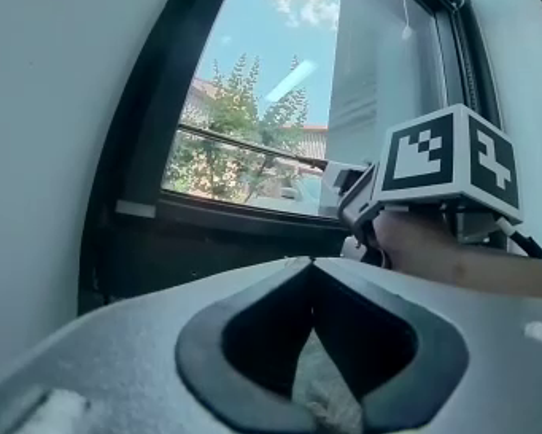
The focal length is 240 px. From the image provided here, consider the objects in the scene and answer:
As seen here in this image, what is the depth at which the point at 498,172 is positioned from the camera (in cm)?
10.7

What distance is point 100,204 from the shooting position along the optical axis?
0.181m

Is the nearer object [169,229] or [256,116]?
[169,229]

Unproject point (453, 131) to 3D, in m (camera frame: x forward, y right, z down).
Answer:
(0.111, 0.109, -0.045)

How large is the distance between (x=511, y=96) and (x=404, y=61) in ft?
1.095

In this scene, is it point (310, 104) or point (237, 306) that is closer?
point (237, 306)

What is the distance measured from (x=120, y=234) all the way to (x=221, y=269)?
0.096 metres

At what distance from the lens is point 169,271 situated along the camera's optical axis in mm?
223

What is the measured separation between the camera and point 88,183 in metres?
0.156

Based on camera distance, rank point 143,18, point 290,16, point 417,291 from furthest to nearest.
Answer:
point 290,16, point 143,18, point 417,291

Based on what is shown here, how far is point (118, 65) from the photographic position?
0.137m

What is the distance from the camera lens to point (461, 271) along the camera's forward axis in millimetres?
124

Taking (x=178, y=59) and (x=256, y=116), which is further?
(x=256, y=116)

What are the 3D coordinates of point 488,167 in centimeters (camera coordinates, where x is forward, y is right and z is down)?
(10.6, 12.8, -2.1)

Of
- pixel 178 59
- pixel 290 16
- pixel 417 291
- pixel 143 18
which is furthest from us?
pixel 290 16

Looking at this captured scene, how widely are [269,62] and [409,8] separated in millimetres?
596

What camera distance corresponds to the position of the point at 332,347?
0.105m

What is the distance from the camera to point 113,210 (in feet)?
0.620

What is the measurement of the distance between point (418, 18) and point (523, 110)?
47.6cm

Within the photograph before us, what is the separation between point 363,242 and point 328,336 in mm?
89

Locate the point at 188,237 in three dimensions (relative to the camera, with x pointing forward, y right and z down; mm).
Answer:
(223, -75, 20)

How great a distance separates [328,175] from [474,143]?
160 millimetres

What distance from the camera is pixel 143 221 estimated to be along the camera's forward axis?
0.670 ft
